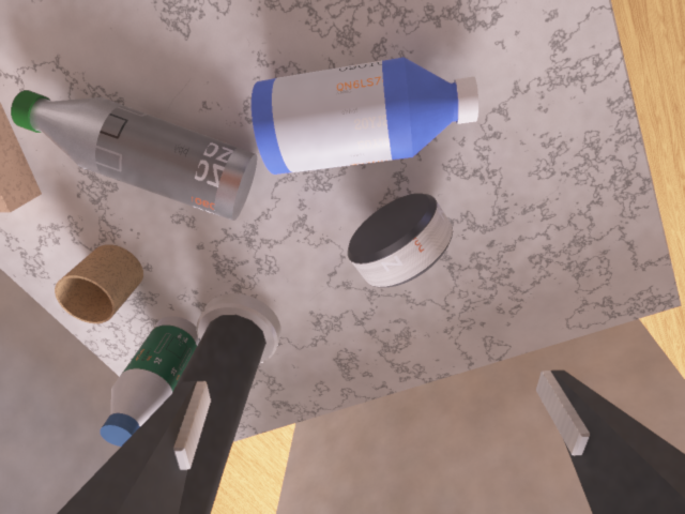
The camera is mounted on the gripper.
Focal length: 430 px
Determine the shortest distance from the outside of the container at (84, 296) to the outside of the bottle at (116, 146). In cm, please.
Around 9.8 cm
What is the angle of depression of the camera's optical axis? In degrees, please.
Around 58 degrees
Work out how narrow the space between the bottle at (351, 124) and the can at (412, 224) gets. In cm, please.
Around 3.7 cm
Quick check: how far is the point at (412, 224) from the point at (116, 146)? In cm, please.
Around 23.0 cm
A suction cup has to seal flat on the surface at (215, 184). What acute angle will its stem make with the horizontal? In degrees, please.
Around 73 degrees
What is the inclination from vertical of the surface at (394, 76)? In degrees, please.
Around 38 degrees
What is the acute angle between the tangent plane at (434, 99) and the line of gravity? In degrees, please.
Around 49 degrees
